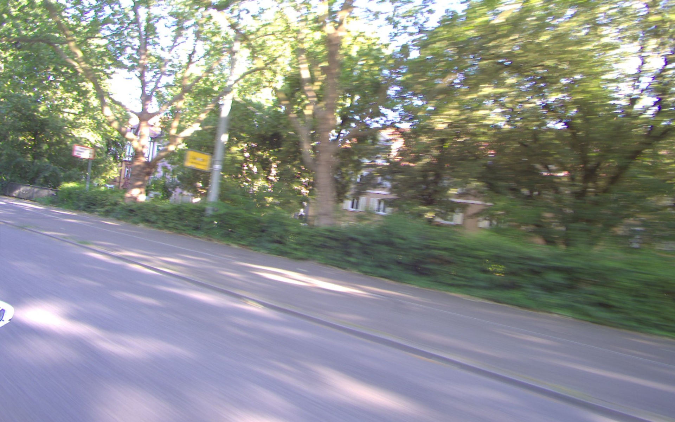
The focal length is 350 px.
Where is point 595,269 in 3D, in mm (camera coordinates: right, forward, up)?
(5283, 7147, -966)

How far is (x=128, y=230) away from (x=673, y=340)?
53.8 feet

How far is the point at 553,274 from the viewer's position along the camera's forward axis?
24.2 feet

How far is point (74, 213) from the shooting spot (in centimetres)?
1814

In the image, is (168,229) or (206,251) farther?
(168,229)

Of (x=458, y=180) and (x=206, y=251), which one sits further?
(x=458, y=180)

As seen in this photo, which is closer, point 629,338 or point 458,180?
point 629,338

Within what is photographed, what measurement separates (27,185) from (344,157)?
22934 mm

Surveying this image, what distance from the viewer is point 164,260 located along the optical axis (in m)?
8.43

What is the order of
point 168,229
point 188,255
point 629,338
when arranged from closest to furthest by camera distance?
point 629,338, point 188,255, point 168,229

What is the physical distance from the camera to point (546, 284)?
756cm

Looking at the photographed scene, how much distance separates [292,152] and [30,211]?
549 inches

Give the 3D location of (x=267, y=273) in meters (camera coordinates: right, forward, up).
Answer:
(-1.72, 8.35, -1.21)

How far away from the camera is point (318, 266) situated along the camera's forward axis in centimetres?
1001

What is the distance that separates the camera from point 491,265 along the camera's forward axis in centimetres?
808

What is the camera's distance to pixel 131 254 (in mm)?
8823

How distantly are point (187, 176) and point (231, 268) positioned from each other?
19.0 metres

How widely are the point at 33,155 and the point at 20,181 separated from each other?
276 cm

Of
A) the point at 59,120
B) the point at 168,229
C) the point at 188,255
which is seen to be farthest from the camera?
the point at 59,120

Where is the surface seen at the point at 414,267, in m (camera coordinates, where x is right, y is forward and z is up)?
(2.08, 9.55, -1.24)

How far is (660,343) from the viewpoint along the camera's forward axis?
614cm

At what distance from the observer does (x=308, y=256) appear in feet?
34.7

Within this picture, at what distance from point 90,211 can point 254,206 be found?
11.4m
